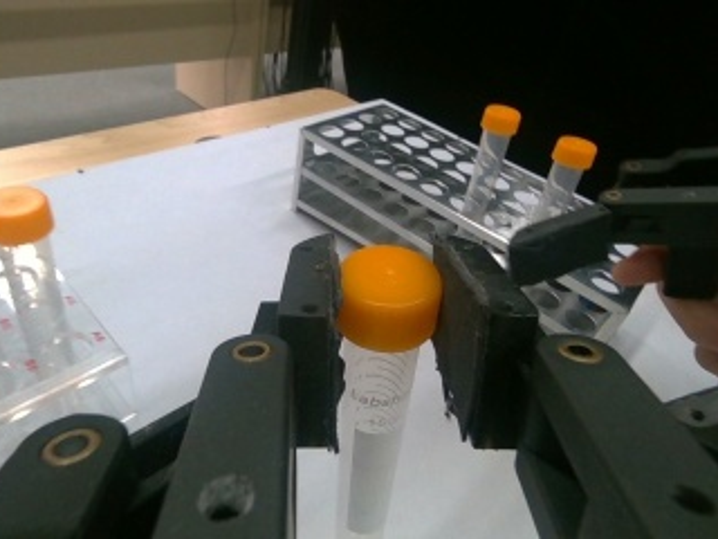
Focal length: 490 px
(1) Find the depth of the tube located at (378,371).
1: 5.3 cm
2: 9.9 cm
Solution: 2
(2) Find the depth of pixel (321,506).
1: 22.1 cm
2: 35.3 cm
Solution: 1
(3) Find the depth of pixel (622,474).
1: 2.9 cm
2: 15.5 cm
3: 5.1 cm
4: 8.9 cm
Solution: 3
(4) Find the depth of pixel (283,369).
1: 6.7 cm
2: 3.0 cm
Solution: 1
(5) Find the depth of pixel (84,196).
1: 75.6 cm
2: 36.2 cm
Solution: 2
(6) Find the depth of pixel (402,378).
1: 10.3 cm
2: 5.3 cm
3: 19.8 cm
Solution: 1
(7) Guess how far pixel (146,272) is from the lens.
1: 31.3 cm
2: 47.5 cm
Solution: 1
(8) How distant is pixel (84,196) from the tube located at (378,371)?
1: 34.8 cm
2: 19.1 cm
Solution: 1
